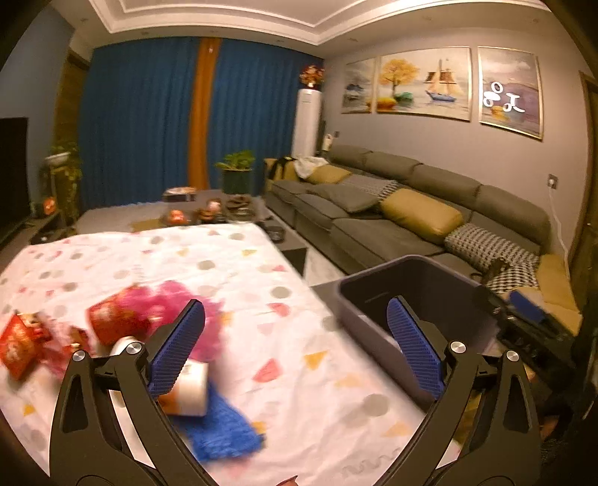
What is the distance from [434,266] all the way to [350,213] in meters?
1.347

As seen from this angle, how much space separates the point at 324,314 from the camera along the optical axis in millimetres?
319

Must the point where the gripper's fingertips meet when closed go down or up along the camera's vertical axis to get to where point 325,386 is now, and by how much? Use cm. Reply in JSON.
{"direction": "down", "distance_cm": 12.6}

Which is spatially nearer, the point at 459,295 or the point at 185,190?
the point at 459,295

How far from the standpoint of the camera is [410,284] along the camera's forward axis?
1.321 feet

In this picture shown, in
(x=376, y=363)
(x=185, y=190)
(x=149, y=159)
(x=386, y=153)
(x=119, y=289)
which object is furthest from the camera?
(x=149, y=159)

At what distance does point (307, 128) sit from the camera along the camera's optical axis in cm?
297.8

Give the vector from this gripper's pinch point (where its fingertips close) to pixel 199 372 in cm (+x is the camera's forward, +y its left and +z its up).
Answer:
(1.8, 7.9, -7.5)

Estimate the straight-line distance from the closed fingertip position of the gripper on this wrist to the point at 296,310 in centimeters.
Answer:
20.5

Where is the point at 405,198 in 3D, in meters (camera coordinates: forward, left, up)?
(1.618, -0.849, 0.305)

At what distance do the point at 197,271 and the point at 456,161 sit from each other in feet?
6.692

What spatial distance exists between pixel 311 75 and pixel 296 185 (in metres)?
1.875

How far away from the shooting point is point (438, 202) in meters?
1.436

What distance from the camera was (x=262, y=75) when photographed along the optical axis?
2649 mm

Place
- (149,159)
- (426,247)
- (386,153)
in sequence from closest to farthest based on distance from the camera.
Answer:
(426,247) < (386,153) < (149,159)

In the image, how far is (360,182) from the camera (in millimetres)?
2045

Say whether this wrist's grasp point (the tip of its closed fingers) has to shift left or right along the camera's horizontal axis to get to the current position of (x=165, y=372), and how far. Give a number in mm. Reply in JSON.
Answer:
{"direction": "left", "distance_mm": 48}

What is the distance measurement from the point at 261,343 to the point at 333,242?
135.9cm

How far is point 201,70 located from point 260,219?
2559 mm

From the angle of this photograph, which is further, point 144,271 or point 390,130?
point 390,130

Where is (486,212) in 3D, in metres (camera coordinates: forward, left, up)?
(1.192, -1.340, 0.174)

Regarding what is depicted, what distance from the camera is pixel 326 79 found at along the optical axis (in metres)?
2.919

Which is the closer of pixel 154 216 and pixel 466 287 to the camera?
pixel 466 287

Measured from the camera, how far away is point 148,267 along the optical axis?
1.169 feet

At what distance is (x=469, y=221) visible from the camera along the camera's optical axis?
131.8 centimetres

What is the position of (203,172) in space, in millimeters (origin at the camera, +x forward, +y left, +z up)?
(2831, 1269, 877)

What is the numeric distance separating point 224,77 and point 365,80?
6.125ft
